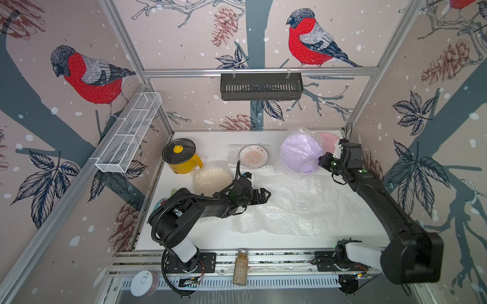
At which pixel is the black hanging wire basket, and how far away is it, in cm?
(240, 87), 108.2 cm
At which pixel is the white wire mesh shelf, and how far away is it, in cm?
(117, 157), 70.7 cm
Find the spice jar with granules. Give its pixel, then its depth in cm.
(241, 263), 70.5 cm
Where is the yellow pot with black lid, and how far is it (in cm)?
(179, 153), 95.3 cm
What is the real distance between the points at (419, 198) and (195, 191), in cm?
95.6
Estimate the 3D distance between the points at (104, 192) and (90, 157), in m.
0.165
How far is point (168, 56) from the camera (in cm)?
90.5
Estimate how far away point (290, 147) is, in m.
0.863
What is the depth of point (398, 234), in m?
0.411
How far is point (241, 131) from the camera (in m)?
1.288
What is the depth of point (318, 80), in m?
1.018
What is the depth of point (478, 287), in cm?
54.5
